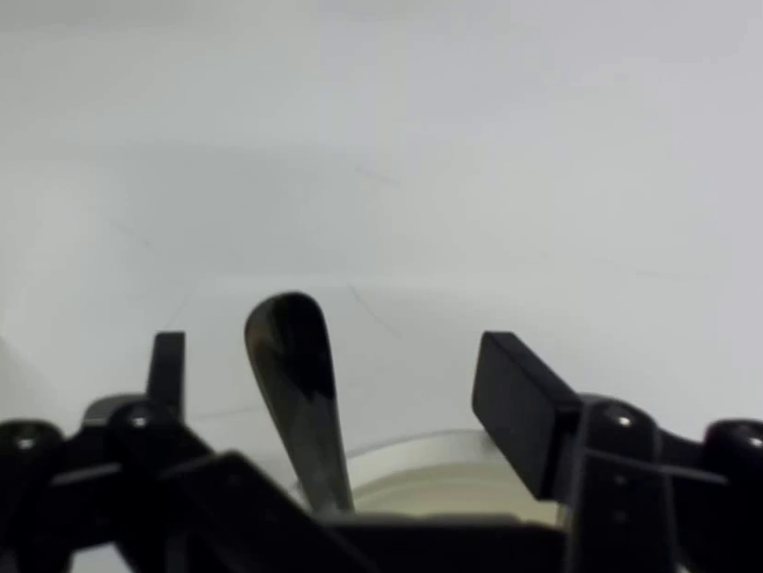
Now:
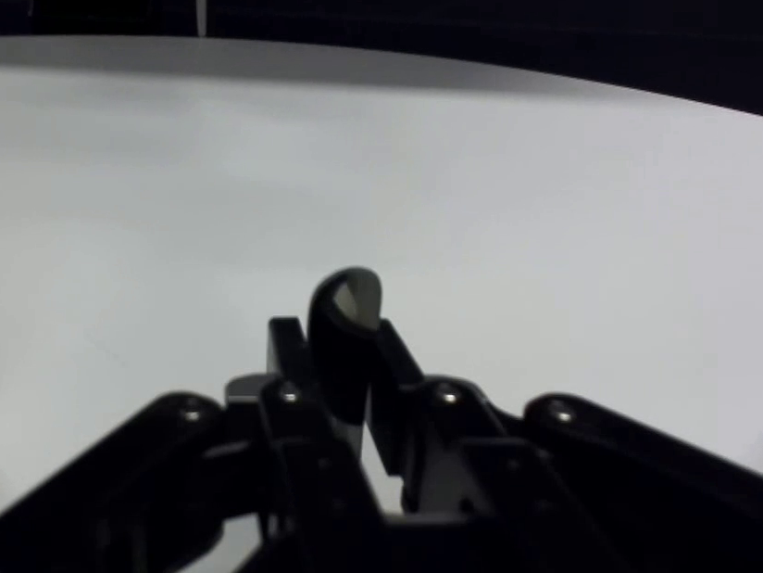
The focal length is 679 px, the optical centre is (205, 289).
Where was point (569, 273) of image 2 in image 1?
[613, 112]
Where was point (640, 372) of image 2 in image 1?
[690, 211]
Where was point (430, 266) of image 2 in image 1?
[464, 116]
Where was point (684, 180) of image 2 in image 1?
[732, 5]
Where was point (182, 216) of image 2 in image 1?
[193, 80]
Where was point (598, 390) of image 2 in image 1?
[647, 233]
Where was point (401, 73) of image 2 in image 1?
out of view
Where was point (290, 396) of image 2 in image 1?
on the gripper
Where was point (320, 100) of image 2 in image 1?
out of view
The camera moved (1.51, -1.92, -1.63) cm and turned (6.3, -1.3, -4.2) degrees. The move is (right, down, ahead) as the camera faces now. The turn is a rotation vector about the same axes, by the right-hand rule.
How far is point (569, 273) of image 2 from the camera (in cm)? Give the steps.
Same point in image 1: (613, 112)
Lens distortion: small
Without the rotation = (613, 112) rotated by (-6.3, 1.3, 4.2) degrees = (635, 218)
Disparity in x = 635 - 569 = 66 px
Pixels from centre = 635 - 205 = 430 px
Depth = (focal length * move right - pixels from centre * move ahead) / disparity = (679 * 1.51 - 430 * (-1.63)) / 66 = (1025.29 - (-700.9)) / 66 = 1726.19 / 66 = 26.2 cm
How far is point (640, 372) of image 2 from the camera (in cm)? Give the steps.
Same point in image 1: (690, 211)
Lens distortion: small
Without the rotation = (690, 211) rotated by (-6.3, 1.3, 4.2) degrees = (714, 322)
Disparity in x = 714 - 640 = 74 px
Pixels from centre = 714 - 205 = 509 px
Depth = (focal length * move right - pixels from centre * move ahead) / disparity = (679 * 1.51 - 509 * (-1.63)) / 74 = (1025.29 - (-829.67)) / 74 = 1854.96 / 74 = 25.1 cm
